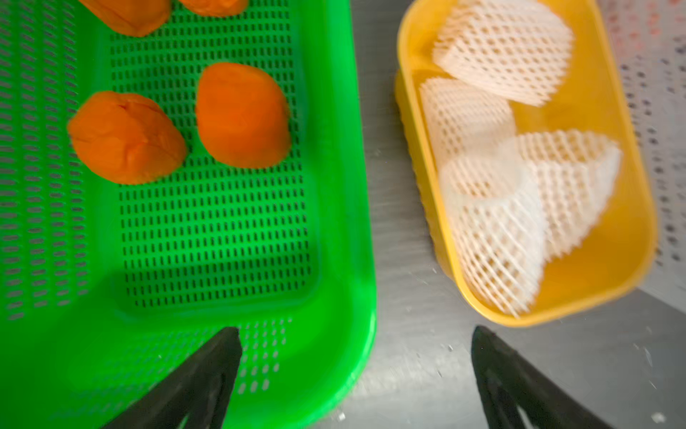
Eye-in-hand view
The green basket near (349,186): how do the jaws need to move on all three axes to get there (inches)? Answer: right by 0.0, up by 1.5, forward by 2.3
